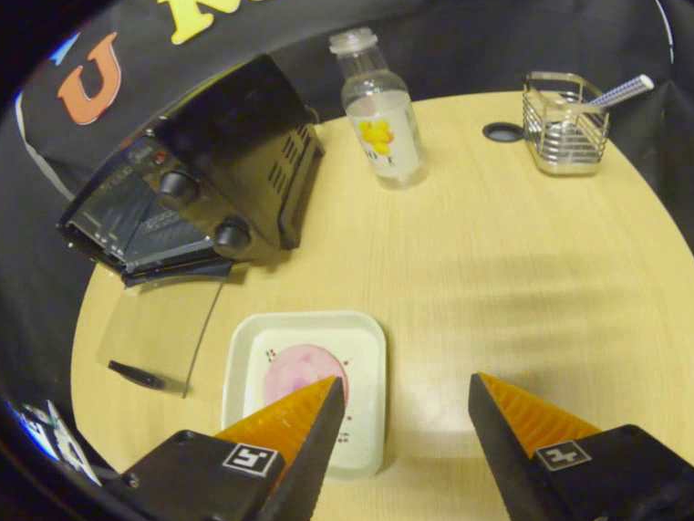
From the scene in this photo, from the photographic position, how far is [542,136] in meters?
0.221

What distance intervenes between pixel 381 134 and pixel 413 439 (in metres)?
0.278

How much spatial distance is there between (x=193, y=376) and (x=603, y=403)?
374 mm

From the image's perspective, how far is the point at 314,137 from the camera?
38.4 cm

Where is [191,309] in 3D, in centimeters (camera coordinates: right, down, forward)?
(-19.4, 6.6, 32.2)

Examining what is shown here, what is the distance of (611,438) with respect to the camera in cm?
4.7

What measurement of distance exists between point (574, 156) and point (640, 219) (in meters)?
0.103

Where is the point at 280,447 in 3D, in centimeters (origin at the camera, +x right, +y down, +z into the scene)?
(-2.8, 7.4, 8.3)

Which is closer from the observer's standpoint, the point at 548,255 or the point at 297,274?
the point at 548,255

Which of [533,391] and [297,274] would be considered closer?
[533,391]

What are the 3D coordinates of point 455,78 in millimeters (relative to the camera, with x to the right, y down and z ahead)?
(195, -421, 452)

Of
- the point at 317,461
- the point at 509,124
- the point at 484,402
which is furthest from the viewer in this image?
the point at 509,124

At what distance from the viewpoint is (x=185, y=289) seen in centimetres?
34.8

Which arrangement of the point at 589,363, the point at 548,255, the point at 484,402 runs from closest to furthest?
the point at 484,402 < the point at 589,363 < the point at 548,255

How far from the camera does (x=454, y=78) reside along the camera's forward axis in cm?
45.5

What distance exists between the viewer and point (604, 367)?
133mm

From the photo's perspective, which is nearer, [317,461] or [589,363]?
[317,461]

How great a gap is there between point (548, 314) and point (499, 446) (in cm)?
13.5

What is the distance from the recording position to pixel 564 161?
22.3cm

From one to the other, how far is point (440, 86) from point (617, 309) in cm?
55.4

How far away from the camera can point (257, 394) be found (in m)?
0.227

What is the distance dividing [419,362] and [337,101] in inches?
21.85

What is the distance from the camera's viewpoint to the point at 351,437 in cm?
17.8
